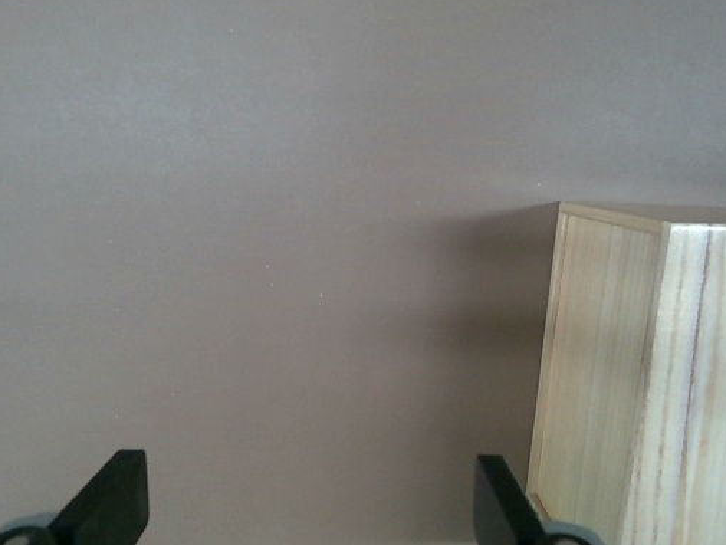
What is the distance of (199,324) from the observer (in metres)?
0.618

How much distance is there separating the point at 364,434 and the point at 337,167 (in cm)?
30.6

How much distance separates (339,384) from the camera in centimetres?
63.3

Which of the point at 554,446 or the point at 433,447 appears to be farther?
the point at 433,447

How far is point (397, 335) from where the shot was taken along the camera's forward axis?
0.624m

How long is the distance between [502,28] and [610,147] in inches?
6.59

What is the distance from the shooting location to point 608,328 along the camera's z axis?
1.572 feet

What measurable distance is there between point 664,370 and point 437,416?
285 mm

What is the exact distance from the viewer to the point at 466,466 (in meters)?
0.654

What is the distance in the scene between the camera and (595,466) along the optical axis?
0.490 meters

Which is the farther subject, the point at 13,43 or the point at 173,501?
the point at 173,501

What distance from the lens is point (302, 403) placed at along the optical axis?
63.7cm

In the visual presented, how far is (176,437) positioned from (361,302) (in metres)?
0.271

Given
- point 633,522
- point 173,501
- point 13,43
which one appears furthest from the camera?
point 173,501

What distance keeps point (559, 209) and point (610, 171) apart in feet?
0.213

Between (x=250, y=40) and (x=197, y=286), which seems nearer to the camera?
(x=250, y=40)

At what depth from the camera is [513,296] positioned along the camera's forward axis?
0.618m

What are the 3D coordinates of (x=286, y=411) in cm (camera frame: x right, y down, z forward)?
(-8.8, 16.1, 63.9)

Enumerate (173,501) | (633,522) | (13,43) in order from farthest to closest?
(173,501) > (13,43) > (633,522)

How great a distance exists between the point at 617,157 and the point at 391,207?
24.3cm

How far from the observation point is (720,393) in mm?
413

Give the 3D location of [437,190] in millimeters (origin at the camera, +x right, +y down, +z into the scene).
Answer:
(79, -87, 595)

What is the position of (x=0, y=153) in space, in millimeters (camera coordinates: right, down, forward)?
(-386, -127, 579)
